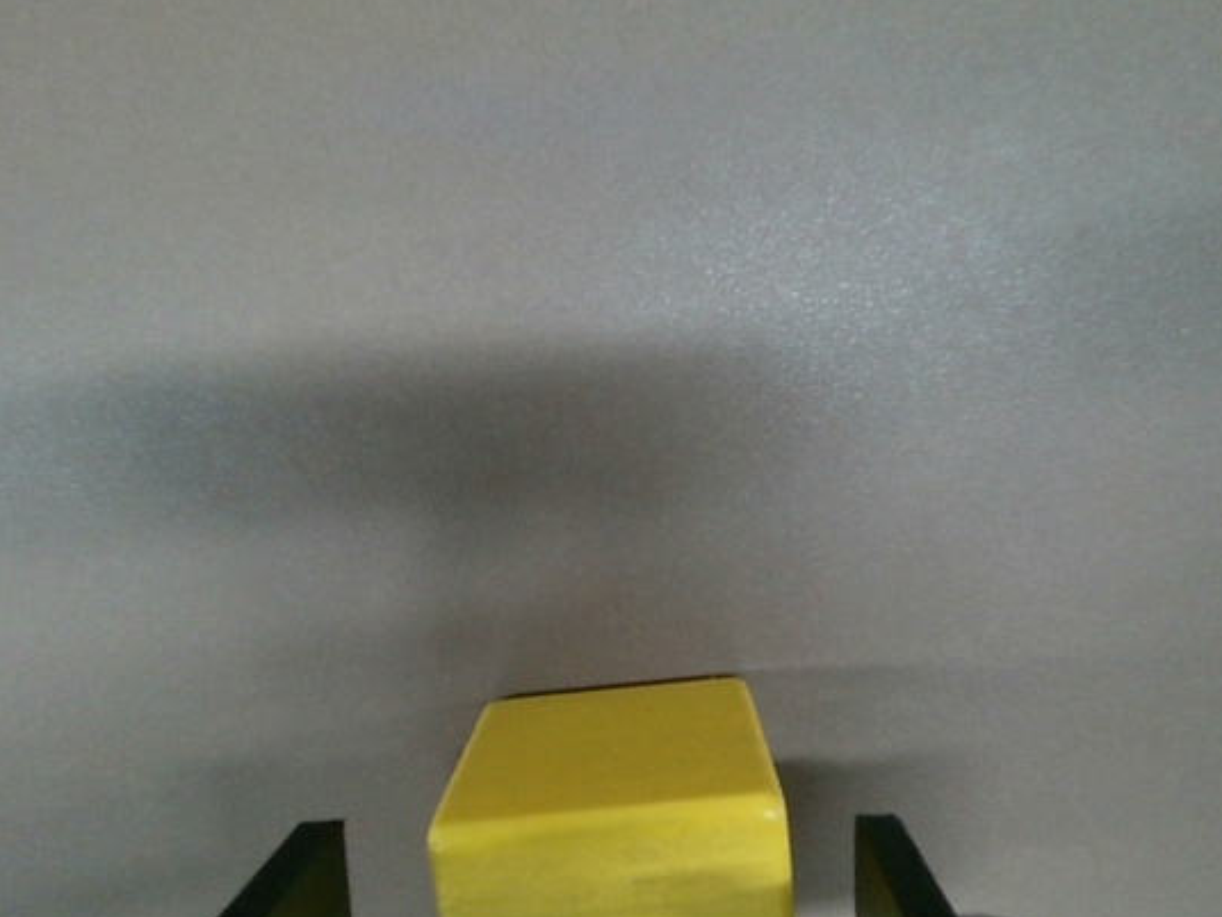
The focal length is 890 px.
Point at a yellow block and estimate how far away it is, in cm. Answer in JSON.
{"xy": [612, 847], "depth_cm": 12.3}
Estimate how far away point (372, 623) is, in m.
0.164
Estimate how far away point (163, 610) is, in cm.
16.4
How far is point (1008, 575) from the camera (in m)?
0.163
